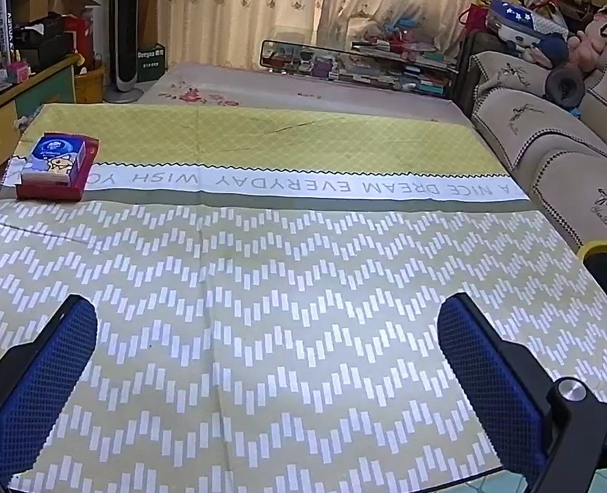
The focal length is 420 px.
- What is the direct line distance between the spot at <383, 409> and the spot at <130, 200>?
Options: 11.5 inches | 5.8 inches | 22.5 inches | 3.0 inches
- 11.5 inches
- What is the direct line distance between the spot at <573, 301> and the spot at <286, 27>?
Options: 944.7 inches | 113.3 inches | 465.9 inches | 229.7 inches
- 113.3 inches
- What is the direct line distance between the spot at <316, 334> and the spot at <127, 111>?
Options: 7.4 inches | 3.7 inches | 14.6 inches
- 14.6 inches
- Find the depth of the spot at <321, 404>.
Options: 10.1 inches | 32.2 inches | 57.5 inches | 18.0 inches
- 10.1 inches
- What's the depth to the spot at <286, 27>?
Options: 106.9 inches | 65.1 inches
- 106.9 inches
